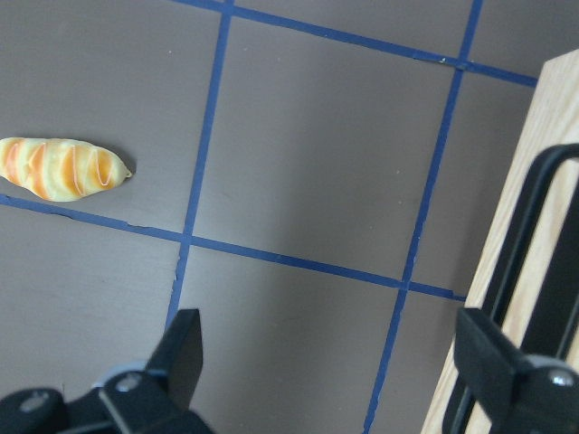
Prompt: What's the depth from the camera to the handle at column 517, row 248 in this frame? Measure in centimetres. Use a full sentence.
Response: The distance from the camera to the handle at column 517, row 248 comes out to 19.3 cm.

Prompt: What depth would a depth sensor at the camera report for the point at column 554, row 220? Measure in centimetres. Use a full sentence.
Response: The scene depth at the point at column 554, row 220 is 28.0 cm.

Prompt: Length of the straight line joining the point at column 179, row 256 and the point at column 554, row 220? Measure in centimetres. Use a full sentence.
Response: A straight line from the point at column 179, row 256 to the point at column 554, row 220 would be 34.5 cm long.

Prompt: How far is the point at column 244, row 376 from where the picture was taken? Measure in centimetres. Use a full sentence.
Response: The estimated depth of the point at column 244, row 376 from the camera is 47.1 cm.

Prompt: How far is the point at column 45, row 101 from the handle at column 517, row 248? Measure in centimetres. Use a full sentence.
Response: The point at column 45, row 101 and the handle at column 517, row 248 sit about 44.9 cm from each other.

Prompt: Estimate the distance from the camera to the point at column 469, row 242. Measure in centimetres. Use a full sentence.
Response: Seen from the camera, the point at column 469, row 242 lies at a depth of 45.3 cm.

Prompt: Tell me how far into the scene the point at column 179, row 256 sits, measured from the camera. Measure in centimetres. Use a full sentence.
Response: From where the picture was taken, the point at column 179, row 256 is about 45.3 cm away.

